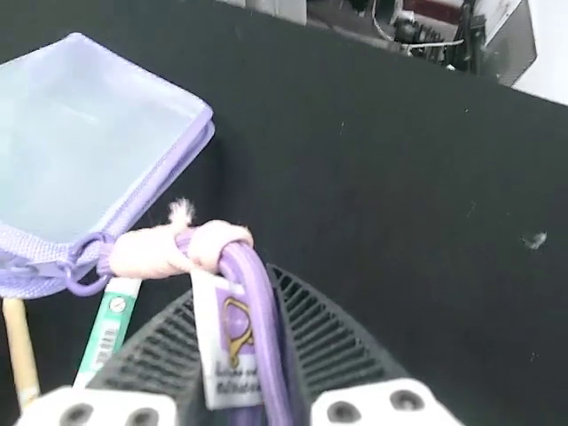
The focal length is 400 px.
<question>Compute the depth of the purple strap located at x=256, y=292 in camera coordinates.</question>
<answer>Roughly 11.2cm</answer>
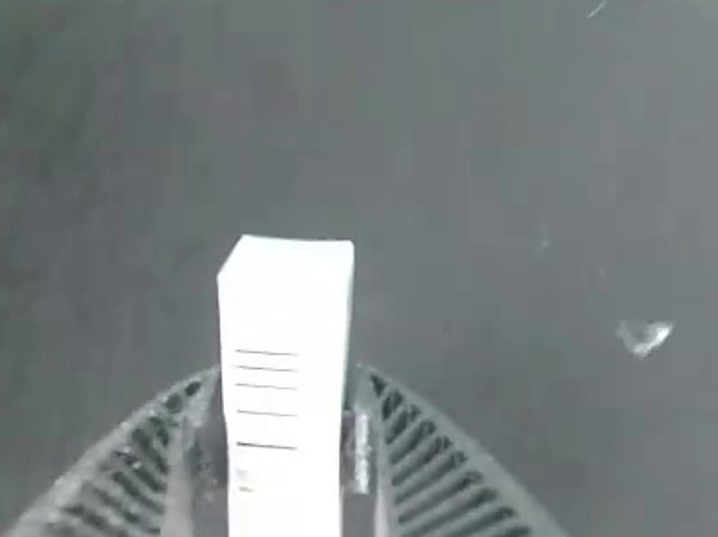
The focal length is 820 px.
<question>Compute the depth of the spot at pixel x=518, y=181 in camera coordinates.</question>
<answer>Roughly 30.8cm</answer>
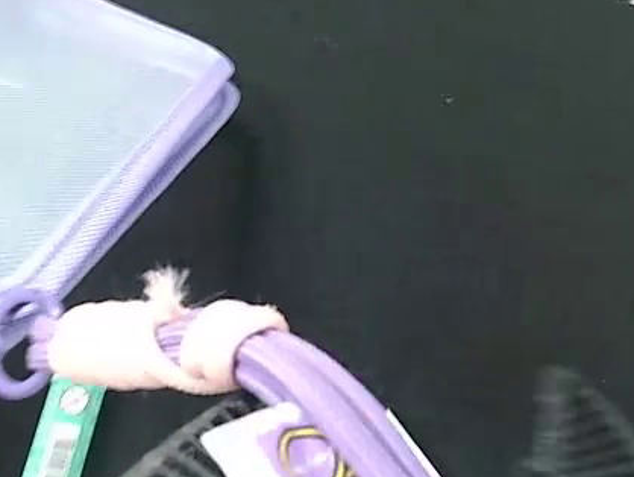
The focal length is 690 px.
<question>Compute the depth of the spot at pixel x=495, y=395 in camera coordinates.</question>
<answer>Roughly 28.5cm</answer>
